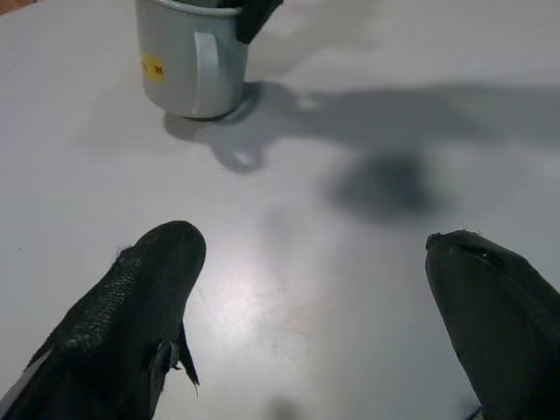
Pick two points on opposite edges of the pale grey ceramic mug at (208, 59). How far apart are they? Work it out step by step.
True size: about 6.6 cm
Opposite edges: (142, 59), (246, 59)
Size in pixels = 246 - 142 = 104 px
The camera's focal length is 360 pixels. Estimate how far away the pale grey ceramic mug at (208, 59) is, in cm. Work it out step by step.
Depth = focal length * true size / size in pixels = 360 * 6.6 / 104 = 22.8 cm
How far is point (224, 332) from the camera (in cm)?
18.7
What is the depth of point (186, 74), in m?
0.221
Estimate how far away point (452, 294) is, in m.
0.087
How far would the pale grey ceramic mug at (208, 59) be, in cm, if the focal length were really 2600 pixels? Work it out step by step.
Depth = focal length * true size / size in pixels = 2600 * 6.6 / 104 = 165.0 cm
